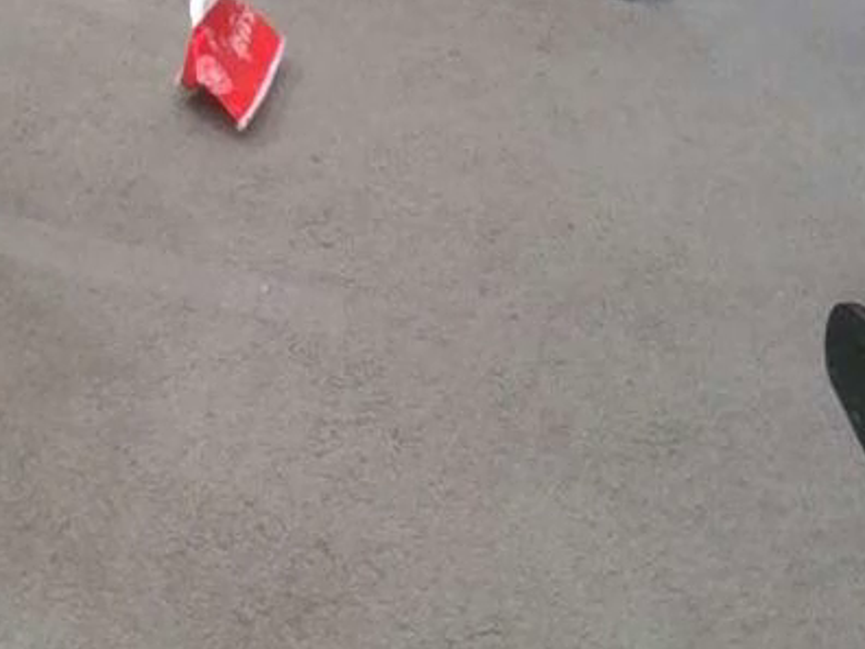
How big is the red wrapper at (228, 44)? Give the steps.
Physical span: about 9.2 cm
Endpoints: (200, 88), (252, 10)
Span in the image = sqrt((252 - 200)^2 + (88 - 10)^2) = 94 px
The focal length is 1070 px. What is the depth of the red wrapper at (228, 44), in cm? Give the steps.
Distance from the camera = focal length * physical span / span in the image = 1070 * 9.2 / 94 = 104.7 cm
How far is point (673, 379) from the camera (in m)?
0.737
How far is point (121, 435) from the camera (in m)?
0.669
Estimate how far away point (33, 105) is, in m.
1.022
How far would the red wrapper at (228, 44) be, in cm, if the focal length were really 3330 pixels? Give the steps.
Distance from the camera = focal length * physical span / span in the image = 3330 * 9.2 / 94 = 325.9 cm
